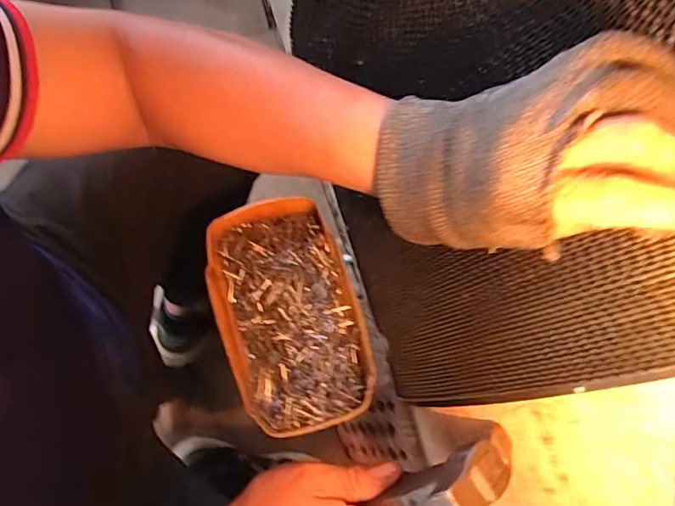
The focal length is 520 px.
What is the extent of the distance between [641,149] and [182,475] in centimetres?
53.8

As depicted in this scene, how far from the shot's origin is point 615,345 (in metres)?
0.280

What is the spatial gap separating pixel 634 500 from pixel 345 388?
0.875 ft

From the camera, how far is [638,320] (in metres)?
0.272

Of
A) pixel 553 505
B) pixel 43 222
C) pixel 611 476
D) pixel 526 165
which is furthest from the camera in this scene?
pixel 43 222

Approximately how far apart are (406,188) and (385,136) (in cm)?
3.4

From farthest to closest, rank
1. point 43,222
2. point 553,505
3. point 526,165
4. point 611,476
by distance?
point 43,222 > point 553,505 > point 611,476 > point 526,165

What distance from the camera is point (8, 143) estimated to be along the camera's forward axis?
0.309 m

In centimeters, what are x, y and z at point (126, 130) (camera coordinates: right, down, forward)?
(-14.1, -8.2, 35.1)

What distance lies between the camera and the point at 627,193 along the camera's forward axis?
0.707 feet

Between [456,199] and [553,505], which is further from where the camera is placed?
[553,505]

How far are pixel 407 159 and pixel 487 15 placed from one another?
0.356 feet

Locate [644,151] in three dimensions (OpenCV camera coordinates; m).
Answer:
(0.119, -0.039, 0.203)

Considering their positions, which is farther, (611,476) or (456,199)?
(611,476)

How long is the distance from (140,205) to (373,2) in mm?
353

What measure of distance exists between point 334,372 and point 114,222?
29.3 cm

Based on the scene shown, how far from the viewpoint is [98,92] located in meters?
0.326

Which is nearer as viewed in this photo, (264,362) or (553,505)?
(553,505)

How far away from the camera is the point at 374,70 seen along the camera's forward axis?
0.384m

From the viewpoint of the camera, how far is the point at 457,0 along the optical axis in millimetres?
328

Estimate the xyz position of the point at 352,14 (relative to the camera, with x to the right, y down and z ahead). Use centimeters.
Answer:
(1.2, -18.3, 40.3)

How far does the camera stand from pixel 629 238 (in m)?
0.273

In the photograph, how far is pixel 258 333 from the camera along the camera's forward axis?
507 millimetres
